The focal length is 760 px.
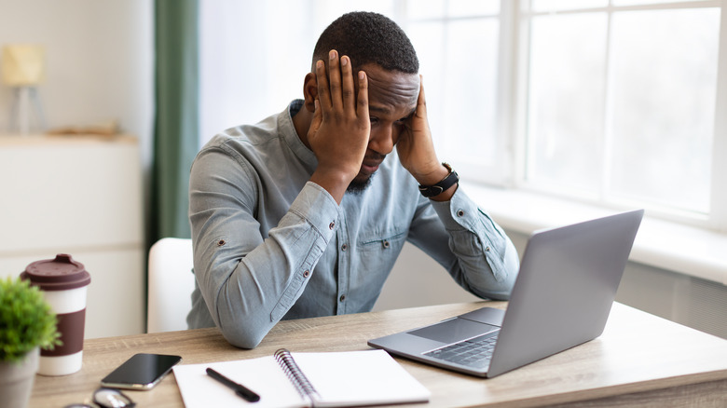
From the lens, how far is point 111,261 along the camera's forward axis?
9.94 ft

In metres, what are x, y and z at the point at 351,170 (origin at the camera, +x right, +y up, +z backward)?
(-0.02, 0.06, -1.44)

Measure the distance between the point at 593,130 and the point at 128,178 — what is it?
177cm

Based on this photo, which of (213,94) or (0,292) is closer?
(0,292)

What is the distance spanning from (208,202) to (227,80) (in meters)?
1.74

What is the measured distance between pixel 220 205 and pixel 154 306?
38 centimetres

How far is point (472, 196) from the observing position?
262cm

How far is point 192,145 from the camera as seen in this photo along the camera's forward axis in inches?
116

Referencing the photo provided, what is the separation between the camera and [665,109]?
84.8 inches

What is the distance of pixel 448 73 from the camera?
9.70ft

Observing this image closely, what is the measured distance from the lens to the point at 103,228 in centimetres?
299

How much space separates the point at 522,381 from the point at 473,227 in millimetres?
503

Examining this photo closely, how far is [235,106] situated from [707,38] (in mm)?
1805

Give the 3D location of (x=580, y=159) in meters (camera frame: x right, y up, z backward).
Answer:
(0.71, 0.14, -2.47)

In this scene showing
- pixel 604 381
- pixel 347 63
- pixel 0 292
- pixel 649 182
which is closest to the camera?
pixel 0 292

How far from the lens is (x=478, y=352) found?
124cm

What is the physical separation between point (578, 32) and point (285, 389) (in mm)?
1773

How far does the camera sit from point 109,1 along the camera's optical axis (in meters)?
3.21

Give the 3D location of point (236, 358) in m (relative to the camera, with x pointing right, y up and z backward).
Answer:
(-0.20, -0.25, -1.22)

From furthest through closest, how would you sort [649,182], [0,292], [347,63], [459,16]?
[459,16] > [649,182] > [347,63] > [0,292]

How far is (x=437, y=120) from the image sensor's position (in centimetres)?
304

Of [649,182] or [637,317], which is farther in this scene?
[649,182]

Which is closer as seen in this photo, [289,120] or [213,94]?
[289,120]
